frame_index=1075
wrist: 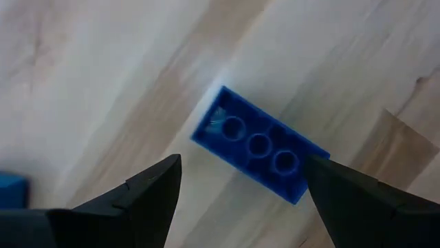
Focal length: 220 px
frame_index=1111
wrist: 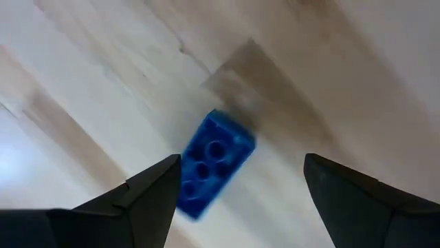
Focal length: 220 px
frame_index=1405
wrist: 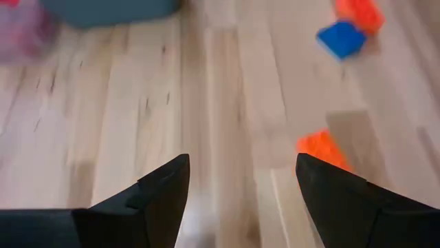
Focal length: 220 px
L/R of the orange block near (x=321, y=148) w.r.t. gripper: Right.
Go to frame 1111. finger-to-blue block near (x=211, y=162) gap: 25 mm.
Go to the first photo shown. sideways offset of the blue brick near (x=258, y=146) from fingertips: Right by 9 mm.
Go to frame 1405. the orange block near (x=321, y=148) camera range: 220 mm.
